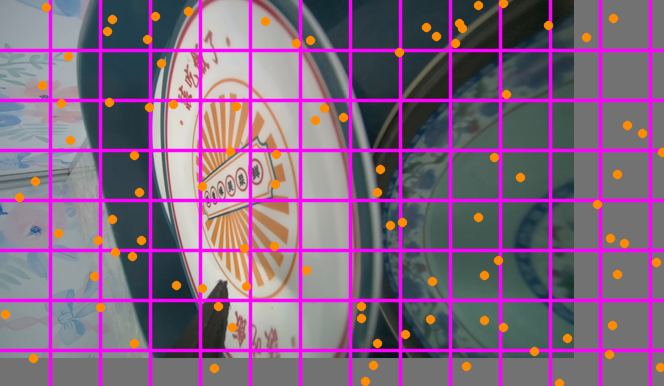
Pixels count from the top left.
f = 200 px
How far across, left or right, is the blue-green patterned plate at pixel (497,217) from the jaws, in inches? 3.2 right
